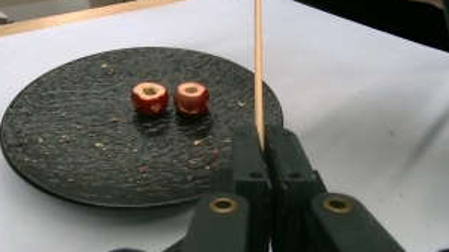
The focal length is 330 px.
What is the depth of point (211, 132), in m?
0.26
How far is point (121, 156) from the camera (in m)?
0.23
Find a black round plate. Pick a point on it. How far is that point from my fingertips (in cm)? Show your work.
Where the fingertips would meet: pixel (255, 156), depth ≈ 11.4 cm
Black round plate: pixel (80, 141), depth ≈ 23.5 cm
Forward = object depth − fingertip depth = 23.5 − 11.4 = 12.1 cm
Right of the fingertips ≈ -11.6 cm
Down from the fingertips ≈ -0.3 cm
Total distance = √(forward² + right² + down²) = √(12.1² + (-11.6)² + (-0.3)²) = 16.8 cm
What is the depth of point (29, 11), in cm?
141.4
